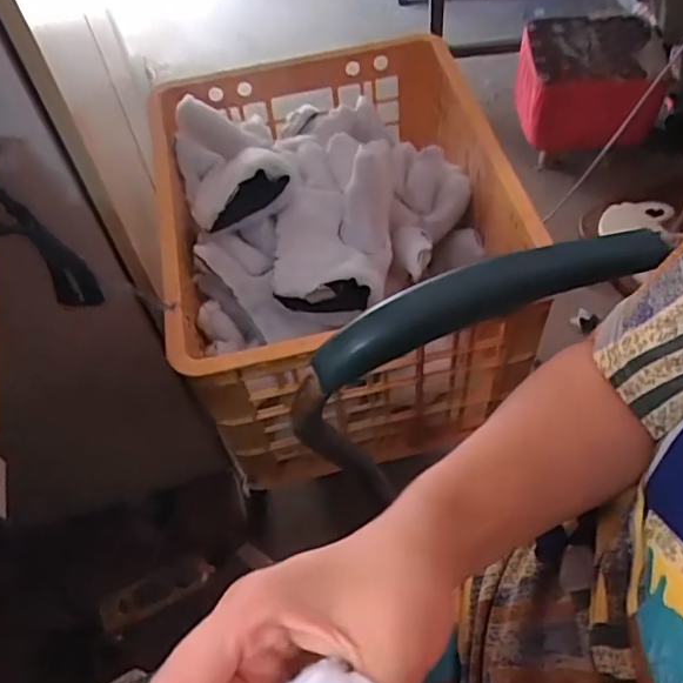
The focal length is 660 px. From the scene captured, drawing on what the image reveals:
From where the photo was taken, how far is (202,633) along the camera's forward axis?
0.206 m

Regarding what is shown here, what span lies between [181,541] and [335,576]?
87.9 cm

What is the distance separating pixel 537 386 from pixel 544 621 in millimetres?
126

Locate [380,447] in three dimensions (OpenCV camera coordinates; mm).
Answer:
(48, 132, 813)

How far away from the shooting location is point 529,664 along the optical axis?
0.332m

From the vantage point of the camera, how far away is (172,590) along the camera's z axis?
0.955 m

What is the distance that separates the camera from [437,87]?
2.863 ft

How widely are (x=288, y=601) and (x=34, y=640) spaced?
2.565ft

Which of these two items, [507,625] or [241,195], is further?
[241,195]

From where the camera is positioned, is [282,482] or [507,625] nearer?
[507,625]

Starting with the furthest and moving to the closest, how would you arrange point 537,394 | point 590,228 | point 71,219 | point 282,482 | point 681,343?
point 590,228 > point 282,482 > point 71,219 > point 537,394 > point 681,343

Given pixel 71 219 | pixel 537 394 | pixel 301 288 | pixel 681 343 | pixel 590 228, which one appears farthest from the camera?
pixel 590 228

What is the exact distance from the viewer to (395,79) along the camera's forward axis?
34.51 inches

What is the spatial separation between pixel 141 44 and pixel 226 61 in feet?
0.706

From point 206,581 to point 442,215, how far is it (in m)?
0.627

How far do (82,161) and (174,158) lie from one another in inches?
10.62

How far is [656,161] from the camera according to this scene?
1.363 meters

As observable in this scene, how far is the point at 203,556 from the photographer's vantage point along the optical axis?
3.350 ft

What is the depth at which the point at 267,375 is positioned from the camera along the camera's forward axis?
2.061 ft

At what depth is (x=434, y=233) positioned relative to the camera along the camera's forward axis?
81.4cm

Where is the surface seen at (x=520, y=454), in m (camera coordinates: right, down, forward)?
(0.088, 0.055, 0.319)

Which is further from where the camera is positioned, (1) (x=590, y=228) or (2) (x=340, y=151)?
(1) (x=590, y=228)

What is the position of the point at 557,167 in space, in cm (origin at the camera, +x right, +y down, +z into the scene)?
(51.2, -41.1, 157.1)
